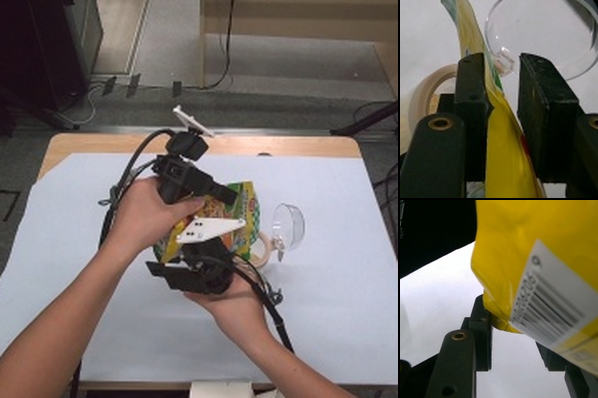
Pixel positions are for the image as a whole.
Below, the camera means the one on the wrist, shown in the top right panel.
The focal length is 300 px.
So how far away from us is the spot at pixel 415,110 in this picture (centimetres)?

19.8 cm

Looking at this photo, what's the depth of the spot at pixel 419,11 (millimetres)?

315 mm

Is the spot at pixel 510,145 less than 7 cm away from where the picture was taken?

no

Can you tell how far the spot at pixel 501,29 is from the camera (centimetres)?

20.7 cm

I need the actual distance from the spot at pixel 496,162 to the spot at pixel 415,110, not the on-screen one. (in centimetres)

13.0 cm

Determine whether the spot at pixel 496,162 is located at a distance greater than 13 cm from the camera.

no

